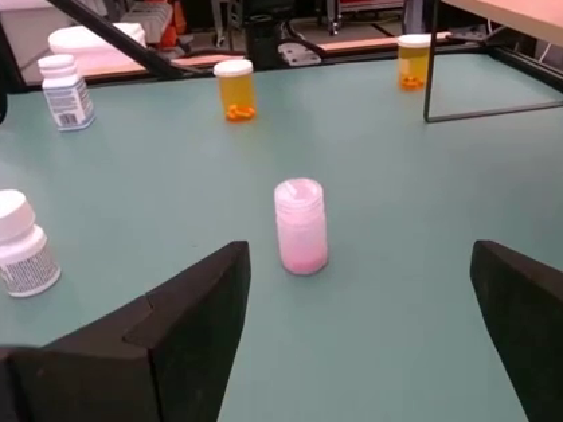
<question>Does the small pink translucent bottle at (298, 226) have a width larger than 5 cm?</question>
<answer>No.</answer>
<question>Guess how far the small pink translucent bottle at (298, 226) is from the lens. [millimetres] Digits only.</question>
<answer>281</answer>
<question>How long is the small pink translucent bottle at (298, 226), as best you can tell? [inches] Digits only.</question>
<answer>2.6</answer>
